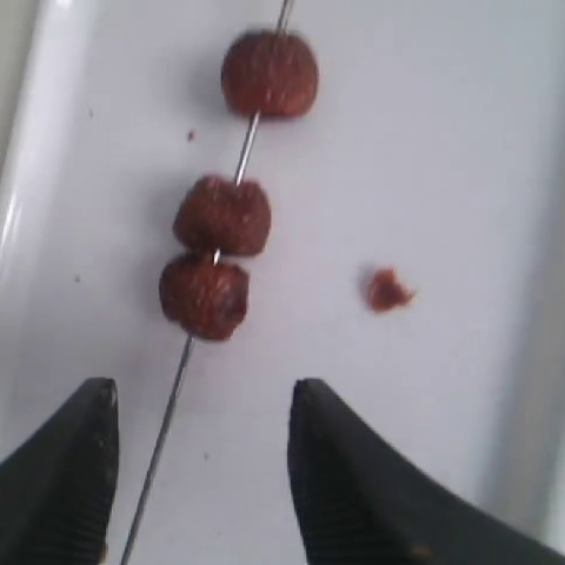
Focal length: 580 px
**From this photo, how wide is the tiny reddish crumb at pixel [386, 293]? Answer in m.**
0.010 metres

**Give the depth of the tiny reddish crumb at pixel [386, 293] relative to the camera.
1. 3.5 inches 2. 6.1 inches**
2

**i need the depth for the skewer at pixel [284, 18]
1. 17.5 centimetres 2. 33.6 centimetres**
1

